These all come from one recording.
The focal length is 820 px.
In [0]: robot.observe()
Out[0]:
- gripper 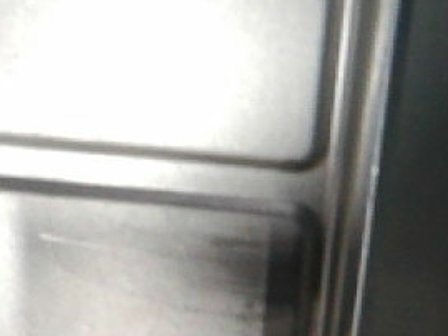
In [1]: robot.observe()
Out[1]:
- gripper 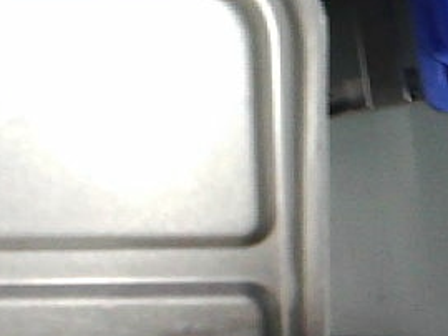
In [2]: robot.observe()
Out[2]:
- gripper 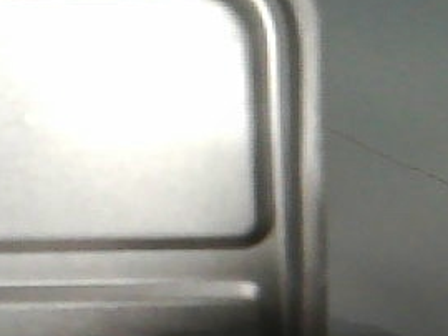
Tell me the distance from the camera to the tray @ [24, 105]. approx. 11.5 cm
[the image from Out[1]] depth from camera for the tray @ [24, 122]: approx. 12.8 cm
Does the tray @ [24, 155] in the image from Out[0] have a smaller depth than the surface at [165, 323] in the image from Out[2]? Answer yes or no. no
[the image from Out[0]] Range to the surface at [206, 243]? approx. 15.8 cm
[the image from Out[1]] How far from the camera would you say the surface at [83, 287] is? approx. 13.2 cm
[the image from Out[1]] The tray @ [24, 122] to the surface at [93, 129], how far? approx. 1.0 cm
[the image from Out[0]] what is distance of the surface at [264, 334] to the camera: approx. 16.2 cm
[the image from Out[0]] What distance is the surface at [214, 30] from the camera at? approx. 14.4 cm
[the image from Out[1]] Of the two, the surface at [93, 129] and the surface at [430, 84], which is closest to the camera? the surface at [93, 129]
